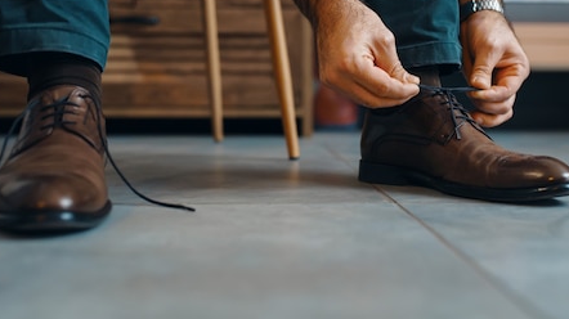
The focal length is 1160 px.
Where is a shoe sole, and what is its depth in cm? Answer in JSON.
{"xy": [462, 189], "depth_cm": 130.2}
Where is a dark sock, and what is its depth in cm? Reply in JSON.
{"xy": [62, 72], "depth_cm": 123.1}
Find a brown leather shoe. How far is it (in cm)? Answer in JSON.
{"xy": [455, 156], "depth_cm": 131.6}
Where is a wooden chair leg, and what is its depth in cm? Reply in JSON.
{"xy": [210, 35], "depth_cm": 221.5}
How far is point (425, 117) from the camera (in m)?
1.35
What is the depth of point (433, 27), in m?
1.33
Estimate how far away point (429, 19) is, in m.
1.33
